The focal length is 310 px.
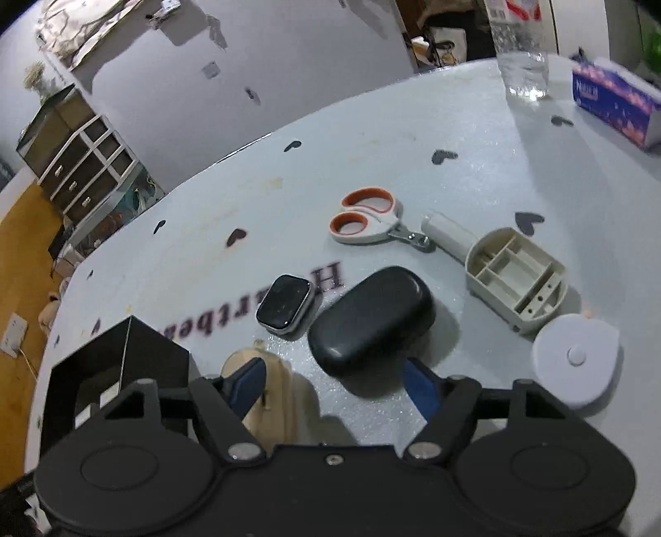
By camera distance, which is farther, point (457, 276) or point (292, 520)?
point (457, 276)

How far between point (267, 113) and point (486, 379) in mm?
1139

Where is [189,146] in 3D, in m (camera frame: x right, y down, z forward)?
(-0.588, -0.556, 1.030)

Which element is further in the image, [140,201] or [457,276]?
[140,201]

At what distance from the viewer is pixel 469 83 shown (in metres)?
0.347

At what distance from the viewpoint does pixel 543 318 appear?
5.53 inches

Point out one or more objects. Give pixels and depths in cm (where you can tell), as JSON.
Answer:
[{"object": "black oval case", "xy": [372, 320], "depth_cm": 14.7}, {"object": "water bottle", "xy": [523, 50]}, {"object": "beige compartment holder", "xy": [517, 279], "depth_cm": 16.1}, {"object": "tissue pack", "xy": [616, 101]}, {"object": "white cylinder", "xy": [448, 234], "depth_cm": 19.4}]

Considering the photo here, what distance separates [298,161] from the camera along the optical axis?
1.209 ft

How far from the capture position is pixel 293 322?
21.6cm

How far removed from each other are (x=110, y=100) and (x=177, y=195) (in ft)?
2.804

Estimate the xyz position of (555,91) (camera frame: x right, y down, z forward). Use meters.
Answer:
(0.294, -0.262, 0.272)

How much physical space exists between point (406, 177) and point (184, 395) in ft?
0.851

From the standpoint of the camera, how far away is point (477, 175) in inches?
9.45

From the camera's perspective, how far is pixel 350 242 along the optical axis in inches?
9.76

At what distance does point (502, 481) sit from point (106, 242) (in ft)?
2.564

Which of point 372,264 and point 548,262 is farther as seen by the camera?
point 372,264

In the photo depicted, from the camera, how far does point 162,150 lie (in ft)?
3.323

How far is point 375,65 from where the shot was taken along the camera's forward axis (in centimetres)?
89.4
